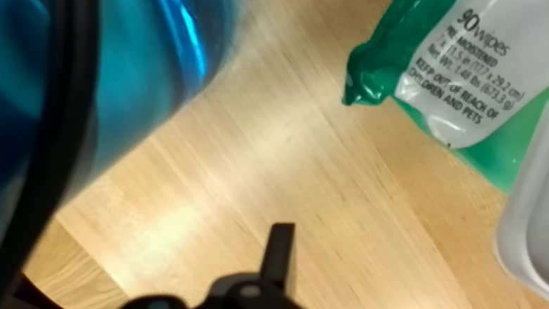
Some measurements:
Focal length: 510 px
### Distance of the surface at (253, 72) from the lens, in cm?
24.6

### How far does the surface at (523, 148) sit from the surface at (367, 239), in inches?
4.5

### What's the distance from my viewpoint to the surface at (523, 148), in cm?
17.2

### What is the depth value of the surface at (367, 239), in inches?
10.5

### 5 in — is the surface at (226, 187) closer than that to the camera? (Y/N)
N

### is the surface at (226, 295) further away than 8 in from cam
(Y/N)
N

